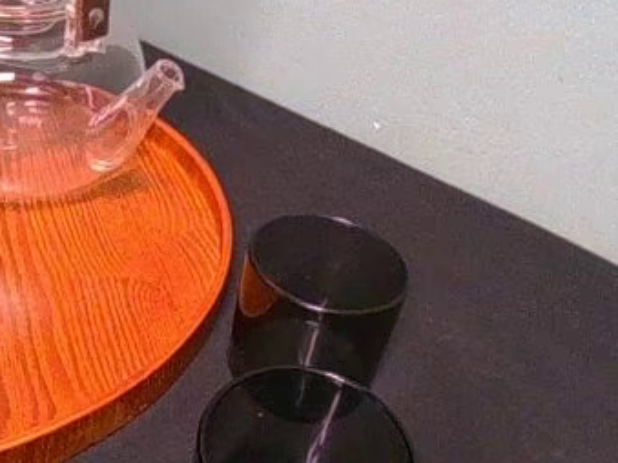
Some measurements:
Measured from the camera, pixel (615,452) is 312 mm away.
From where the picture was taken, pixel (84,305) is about 315 mm away.
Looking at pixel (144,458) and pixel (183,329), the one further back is pixel (183,329).
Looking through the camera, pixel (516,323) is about 378 mm away.
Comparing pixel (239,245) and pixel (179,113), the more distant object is pixel (179,113).
